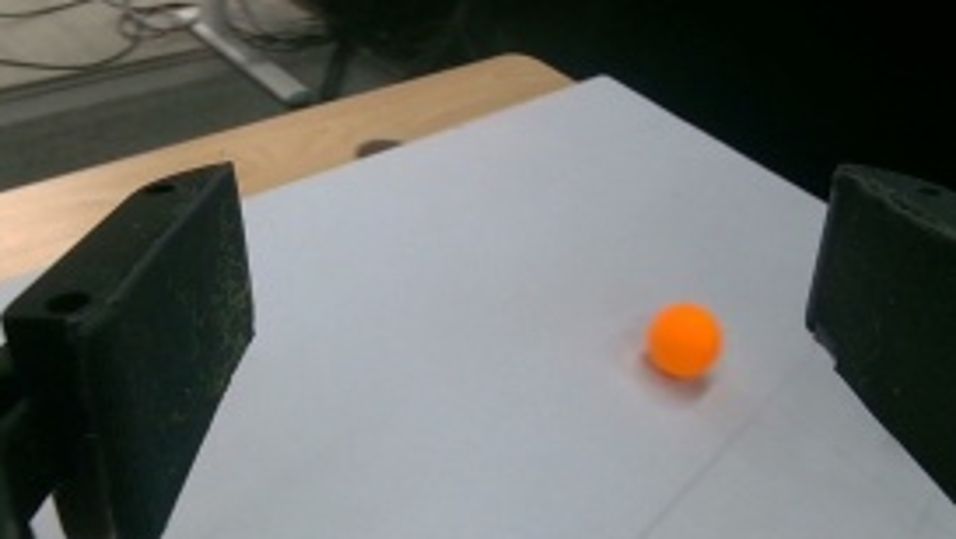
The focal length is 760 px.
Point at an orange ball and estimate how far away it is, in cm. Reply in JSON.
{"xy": [688, 327], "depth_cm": 40.3}
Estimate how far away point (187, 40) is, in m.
2.046
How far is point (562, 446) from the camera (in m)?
0.371
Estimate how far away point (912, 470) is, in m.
0.408
